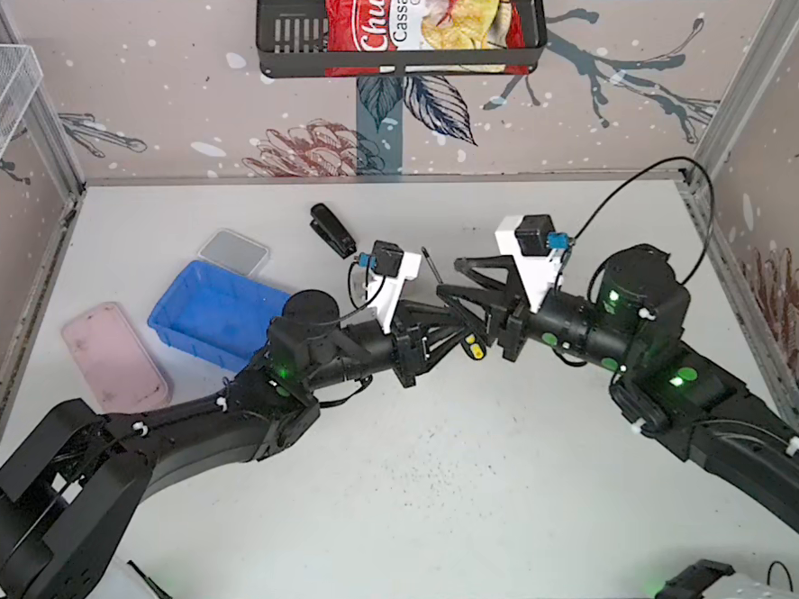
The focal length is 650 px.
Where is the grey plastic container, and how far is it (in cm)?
(232, 249), 111.2 cm
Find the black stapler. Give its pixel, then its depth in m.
(340, 241), 1.107 m
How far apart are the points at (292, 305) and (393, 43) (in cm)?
43.4
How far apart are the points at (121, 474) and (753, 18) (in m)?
1.09
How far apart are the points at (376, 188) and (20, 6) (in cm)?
66.4
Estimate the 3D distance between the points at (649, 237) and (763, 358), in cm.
26.5
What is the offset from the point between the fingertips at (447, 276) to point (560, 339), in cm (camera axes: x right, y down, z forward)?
9.9, 5.5, -7.7
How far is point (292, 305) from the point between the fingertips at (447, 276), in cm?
17.7
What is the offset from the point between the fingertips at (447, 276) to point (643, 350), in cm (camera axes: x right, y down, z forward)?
14.9, 5.4, -14.5
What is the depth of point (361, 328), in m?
0.71
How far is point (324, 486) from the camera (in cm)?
87.2
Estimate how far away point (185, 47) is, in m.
1.06
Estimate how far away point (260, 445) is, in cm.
61.8
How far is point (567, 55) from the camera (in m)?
1.09
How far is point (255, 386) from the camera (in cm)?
65.7
